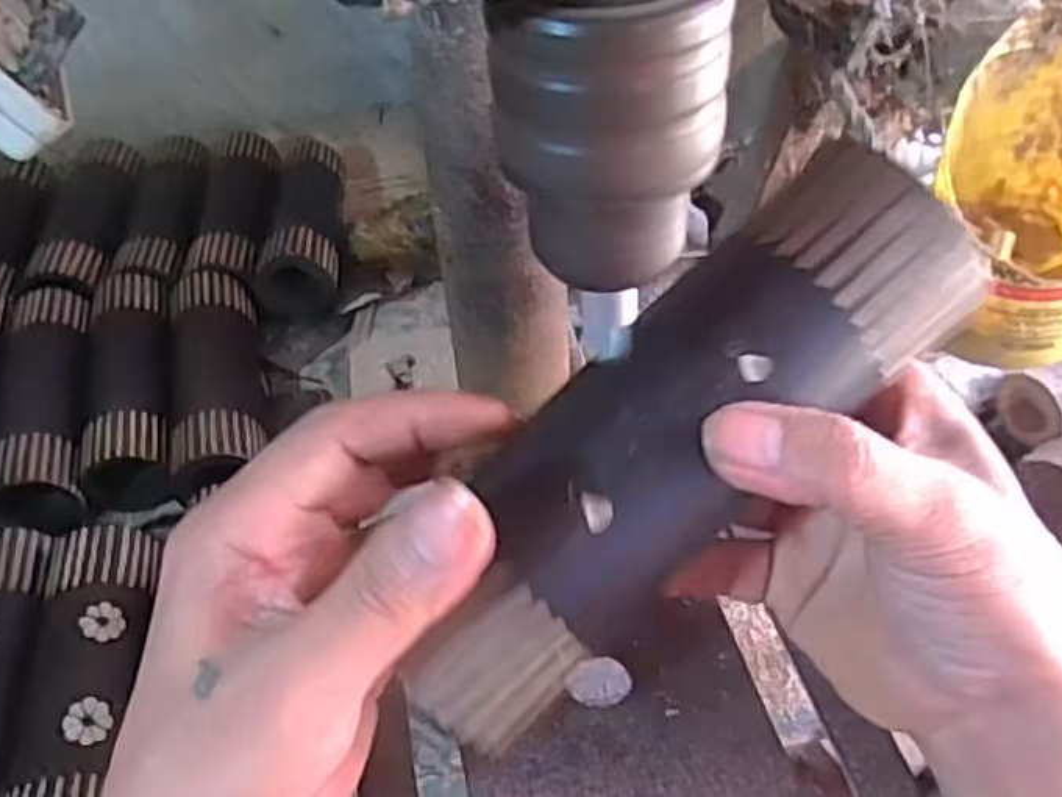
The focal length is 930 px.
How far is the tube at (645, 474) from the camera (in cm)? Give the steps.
Edges: (407, 694), (937, 197)
Physical span ≈ 18.6 cm
Span in pixels = sqrt((937 - 407)^2 + (694 - 197)^2) = 727 px
Depth = focal length * physical span / span in pixels = 930 * 18.6 / 727 = 23.8 cm
